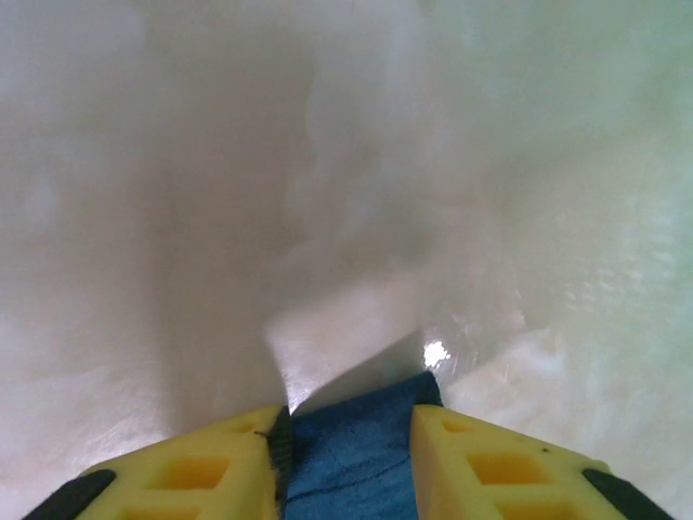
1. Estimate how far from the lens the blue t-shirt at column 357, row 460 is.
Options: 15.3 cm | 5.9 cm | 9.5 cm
9.5 cm
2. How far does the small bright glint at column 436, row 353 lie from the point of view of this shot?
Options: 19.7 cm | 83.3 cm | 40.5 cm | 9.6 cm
9.6 cm
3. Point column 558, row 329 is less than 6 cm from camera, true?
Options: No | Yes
No
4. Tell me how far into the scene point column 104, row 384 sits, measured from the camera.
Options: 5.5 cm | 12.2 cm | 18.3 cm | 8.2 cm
8.2 cm
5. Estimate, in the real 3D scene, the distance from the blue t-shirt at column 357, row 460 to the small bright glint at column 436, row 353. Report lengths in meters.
0.030 m
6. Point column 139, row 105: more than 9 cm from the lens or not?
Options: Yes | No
No
